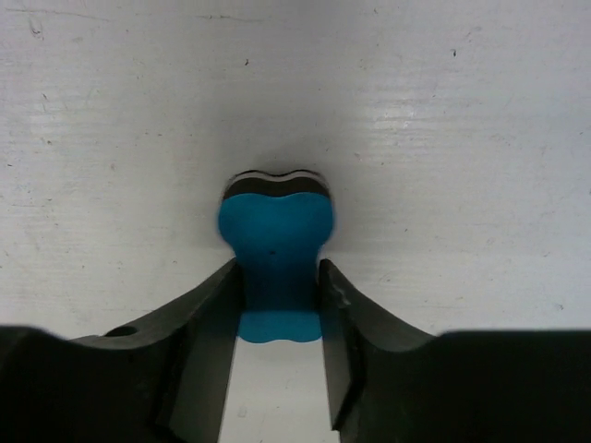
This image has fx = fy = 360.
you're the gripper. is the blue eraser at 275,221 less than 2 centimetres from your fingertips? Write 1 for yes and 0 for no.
0
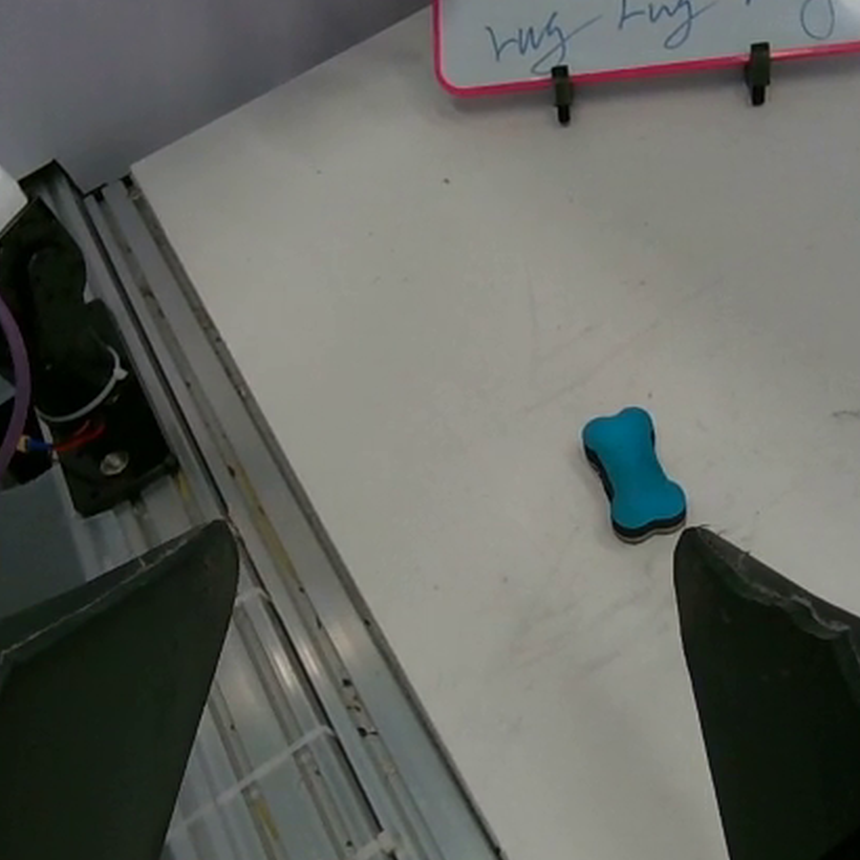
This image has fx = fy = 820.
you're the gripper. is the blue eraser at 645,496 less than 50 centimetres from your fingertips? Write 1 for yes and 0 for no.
1
